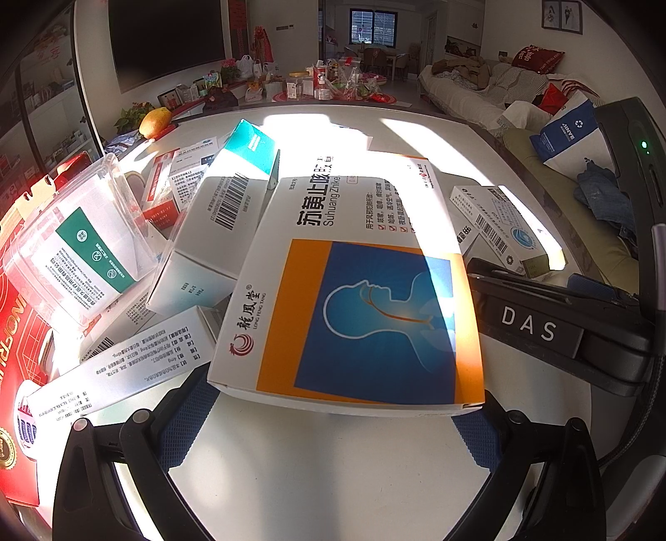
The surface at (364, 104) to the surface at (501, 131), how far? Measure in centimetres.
105.6
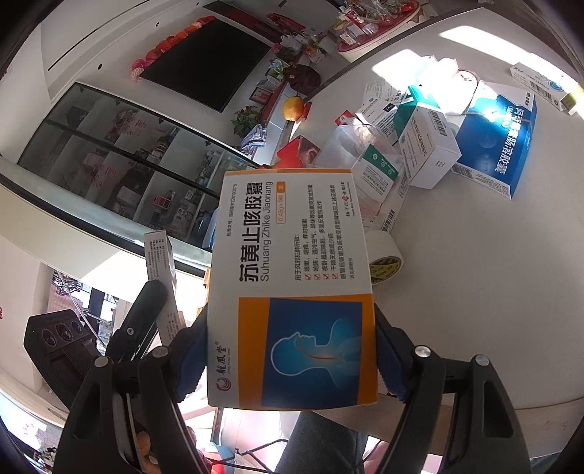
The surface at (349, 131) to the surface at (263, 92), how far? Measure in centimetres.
283.8
